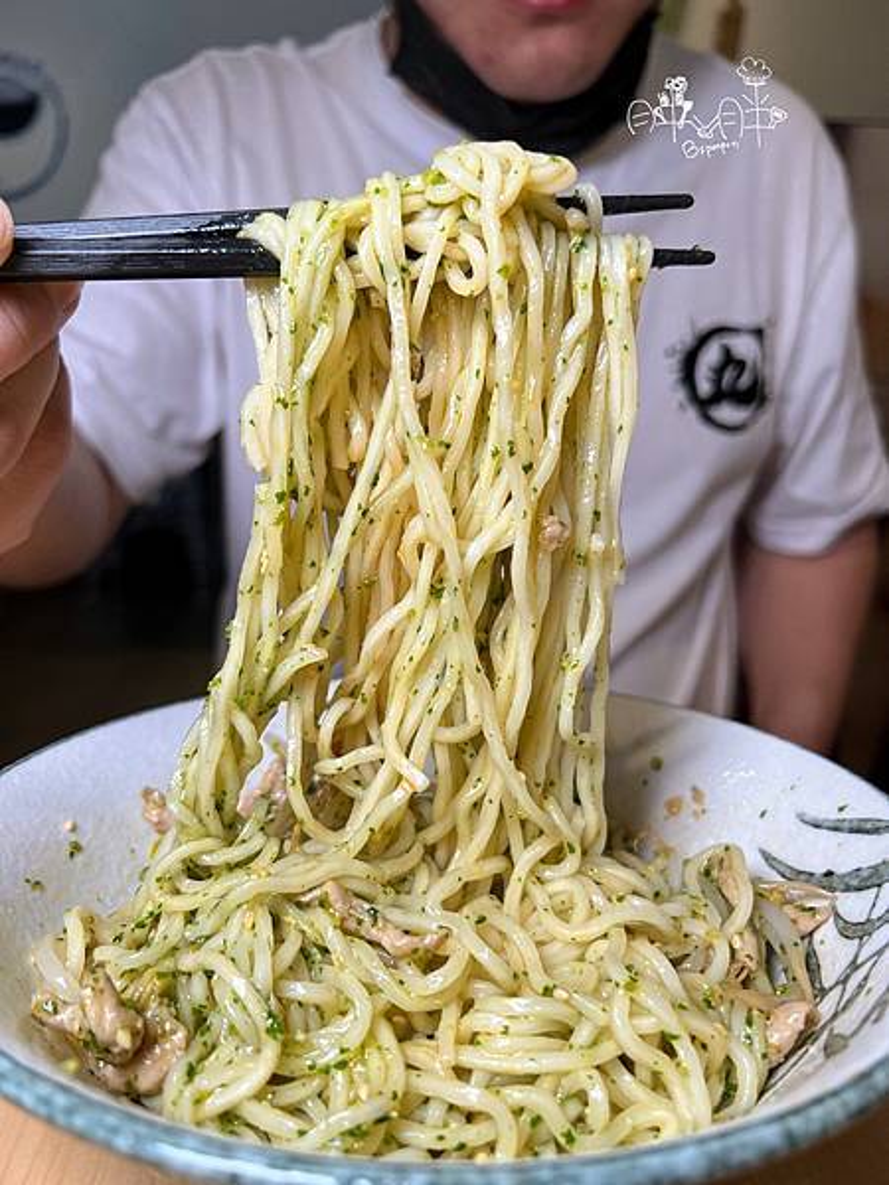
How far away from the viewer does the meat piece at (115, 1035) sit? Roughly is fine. The meat piece at (115, 1035) lies at roughly 40 centimetres from the camera.
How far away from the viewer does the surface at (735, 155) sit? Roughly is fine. The surface at (735, 155) lies at roughly 56 centimetres from the camera.
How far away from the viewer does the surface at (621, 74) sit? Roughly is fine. The surface at (621, 74) lies at roughly 55 centimetres from the camera.
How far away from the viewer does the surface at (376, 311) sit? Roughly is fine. The surface at (376, 311) lies at roughly 42 centimetres from the camera.
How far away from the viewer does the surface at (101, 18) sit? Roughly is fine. The surface at (101, 18) lies at roughly 57 centimetres from the camera.
